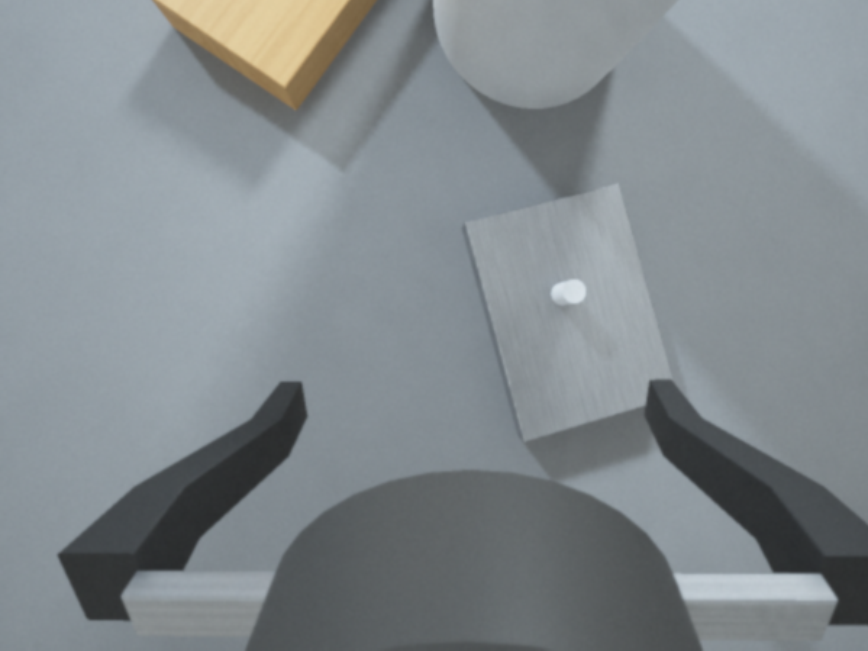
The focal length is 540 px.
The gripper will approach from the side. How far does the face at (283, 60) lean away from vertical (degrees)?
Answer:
90
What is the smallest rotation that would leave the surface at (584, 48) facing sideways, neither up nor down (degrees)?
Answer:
3
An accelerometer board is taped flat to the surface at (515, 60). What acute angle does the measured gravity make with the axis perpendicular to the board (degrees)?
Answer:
86
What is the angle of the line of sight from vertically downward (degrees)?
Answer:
3
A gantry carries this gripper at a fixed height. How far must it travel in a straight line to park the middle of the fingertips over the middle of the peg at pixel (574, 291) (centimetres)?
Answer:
5
